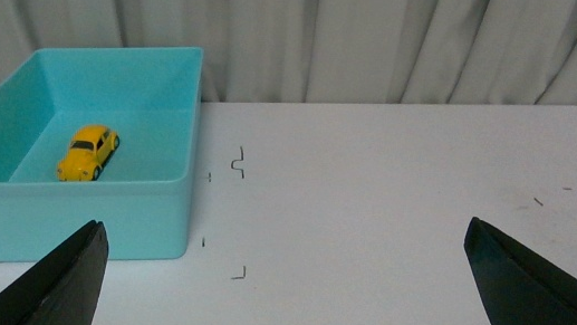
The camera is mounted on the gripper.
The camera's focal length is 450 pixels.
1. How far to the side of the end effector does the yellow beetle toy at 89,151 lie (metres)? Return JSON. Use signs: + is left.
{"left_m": 0.177}
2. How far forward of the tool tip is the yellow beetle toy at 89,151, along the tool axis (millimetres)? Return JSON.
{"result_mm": 345}
